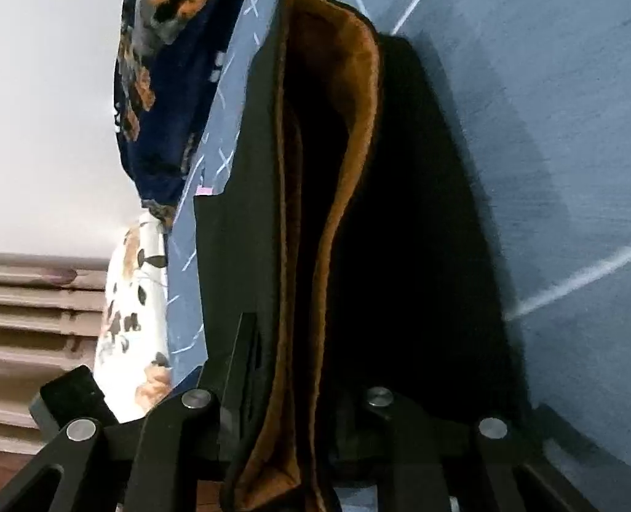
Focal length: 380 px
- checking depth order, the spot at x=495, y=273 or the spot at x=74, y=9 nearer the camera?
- the spot at x=495, y=273
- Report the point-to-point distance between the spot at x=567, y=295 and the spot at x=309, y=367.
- approximately 6.9 centimetres
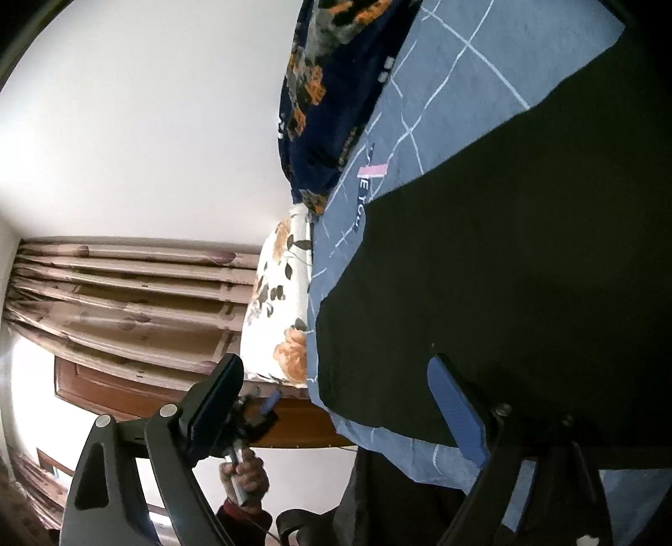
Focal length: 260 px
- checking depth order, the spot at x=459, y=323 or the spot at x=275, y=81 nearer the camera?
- the spot at x=459, y=323
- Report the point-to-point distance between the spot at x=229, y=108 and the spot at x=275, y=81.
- approximately 15.0 centimetres
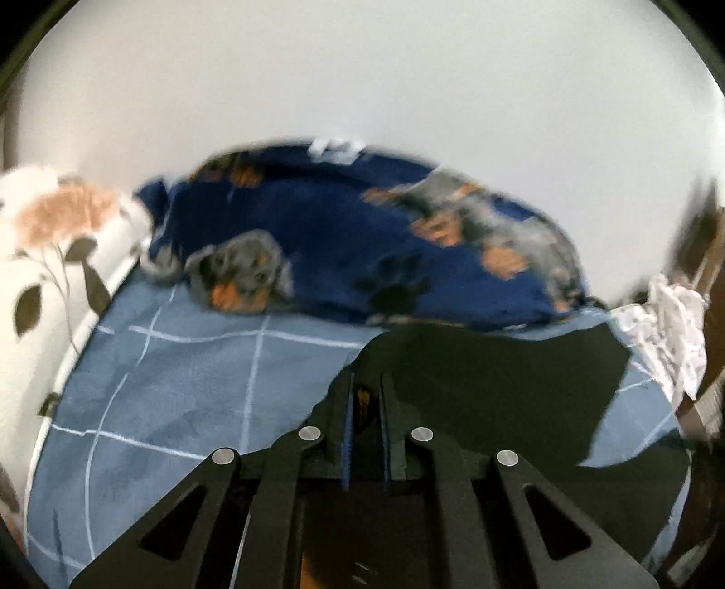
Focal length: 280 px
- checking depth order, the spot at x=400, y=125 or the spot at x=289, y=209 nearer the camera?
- the spot at x=289, y=209
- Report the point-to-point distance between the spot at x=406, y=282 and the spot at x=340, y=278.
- approximately 7.2 centimetres
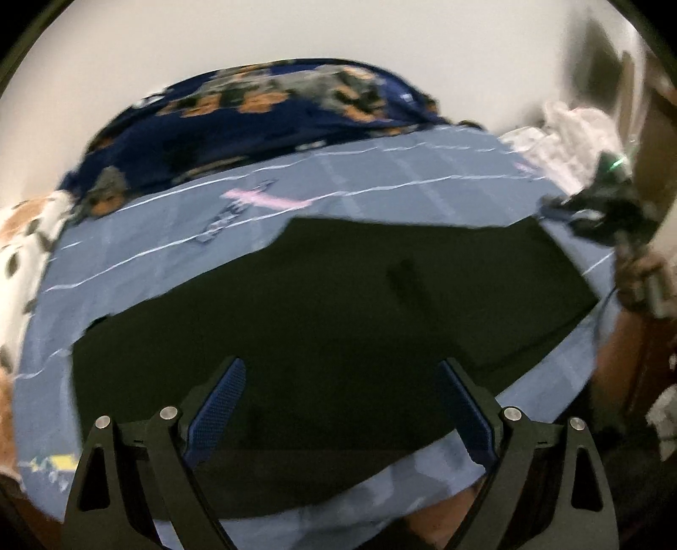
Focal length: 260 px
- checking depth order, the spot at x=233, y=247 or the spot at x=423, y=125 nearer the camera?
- the spot at x=233, y=247
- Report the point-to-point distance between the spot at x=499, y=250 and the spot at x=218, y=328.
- approximately 32.5 centimetres
